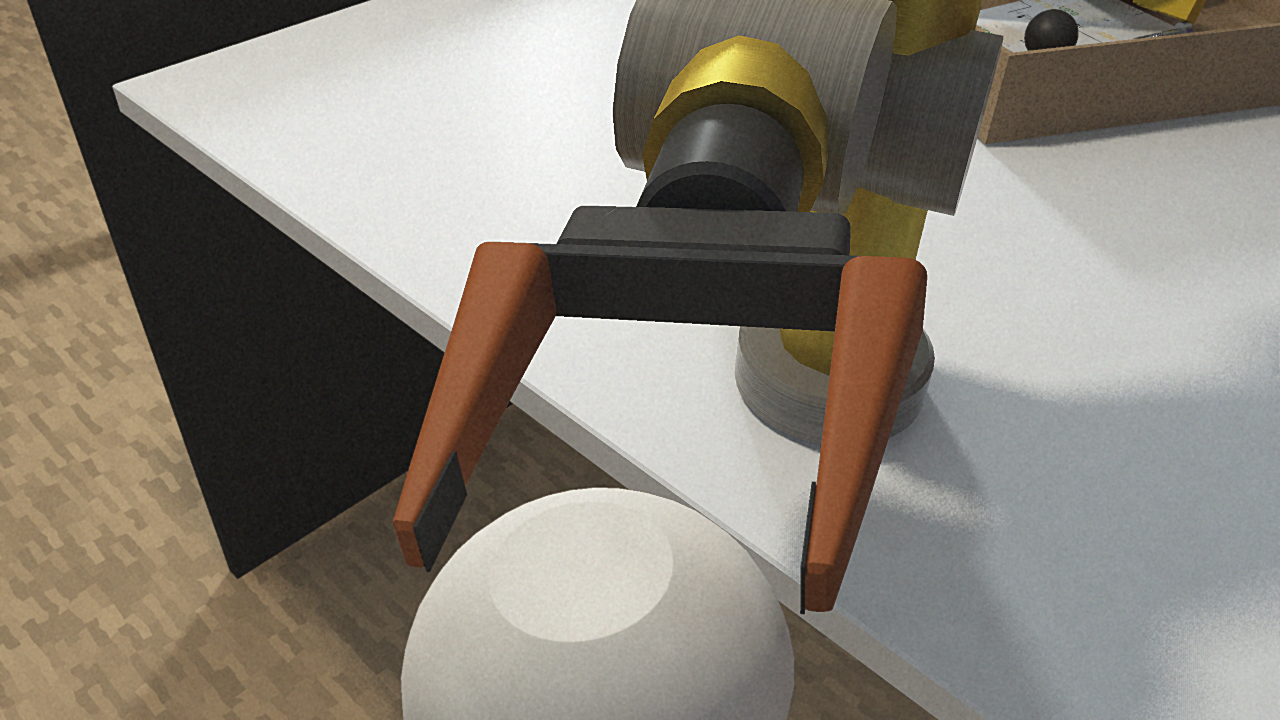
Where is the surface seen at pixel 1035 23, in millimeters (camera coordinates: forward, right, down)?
(892, 329, -280)

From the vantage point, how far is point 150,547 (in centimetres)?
145.4

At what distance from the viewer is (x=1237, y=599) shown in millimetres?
529

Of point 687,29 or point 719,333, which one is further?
point 719,333

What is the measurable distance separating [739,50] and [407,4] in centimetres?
73.1

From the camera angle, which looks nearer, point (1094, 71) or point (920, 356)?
point (920, 356)

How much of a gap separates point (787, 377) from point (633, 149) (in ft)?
0.662

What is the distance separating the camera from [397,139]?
33.05 inches

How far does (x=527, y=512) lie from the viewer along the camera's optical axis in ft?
0.771

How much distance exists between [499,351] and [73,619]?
4.308 ft

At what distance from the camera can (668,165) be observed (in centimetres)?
34.3

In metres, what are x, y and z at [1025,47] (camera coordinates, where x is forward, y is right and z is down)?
(0.934, 0.336, -0.272)

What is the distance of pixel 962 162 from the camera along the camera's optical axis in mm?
477

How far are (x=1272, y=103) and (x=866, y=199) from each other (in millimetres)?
605

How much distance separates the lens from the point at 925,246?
0.751 m

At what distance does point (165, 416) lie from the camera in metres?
1.643

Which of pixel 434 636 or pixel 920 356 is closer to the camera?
pixel 434 636
